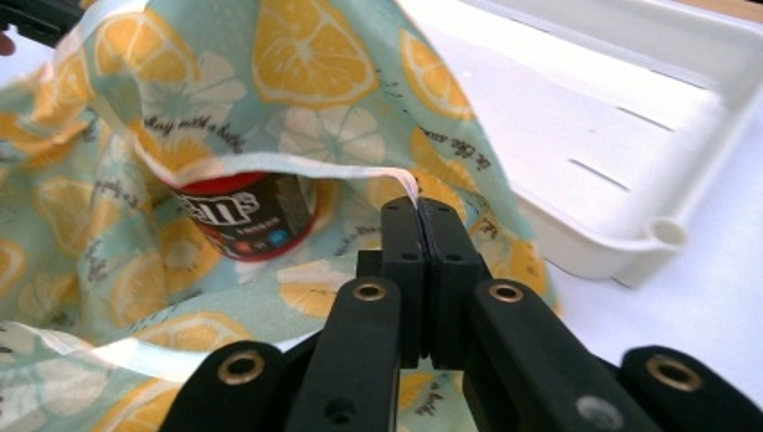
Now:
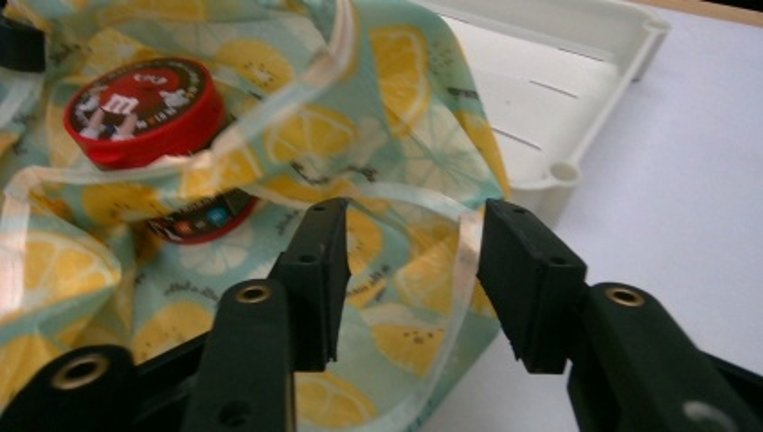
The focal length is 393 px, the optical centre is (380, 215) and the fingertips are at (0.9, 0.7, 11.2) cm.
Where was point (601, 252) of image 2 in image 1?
[697, 333]
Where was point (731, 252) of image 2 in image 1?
out of view
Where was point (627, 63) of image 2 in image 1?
[742, 97]
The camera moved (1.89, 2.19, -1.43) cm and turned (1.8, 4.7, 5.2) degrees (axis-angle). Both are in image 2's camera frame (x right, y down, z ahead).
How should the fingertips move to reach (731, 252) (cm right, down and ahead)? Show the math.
Same point in image 1: out of view, so can't triangulate
Depth ~ 19.1 cm
Right of the camera ~ 17.3 cm
Down from the camera ~ 1.8 cm
From the fingertips = (right, down, depth) - fingertips = (17.3, 1.8, 19.1) - (0.9, 0.7, 11.2) = (16.4, 1.1, 7.9) cm
If I closed now, would that point be between the fingertips? no
